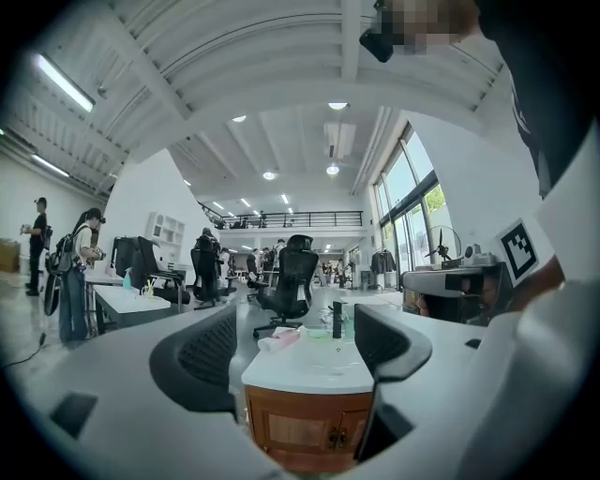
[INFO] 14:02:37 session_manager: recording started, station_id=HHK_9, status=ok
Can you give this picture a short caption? Gripper above a small wooden cabinet in a busy workspace
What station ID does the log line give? HHK_9
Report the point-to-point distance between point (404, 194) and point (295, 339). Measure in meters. 5.01
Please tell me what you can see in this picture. Through a fisheye view, you can see a white-topped wooden cabinet between two dark gripper fingers, with office chairs, desks and people in a large white hall with tall windows behind it.
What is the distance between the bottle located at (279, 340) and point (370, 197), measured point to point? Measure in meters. 6.77
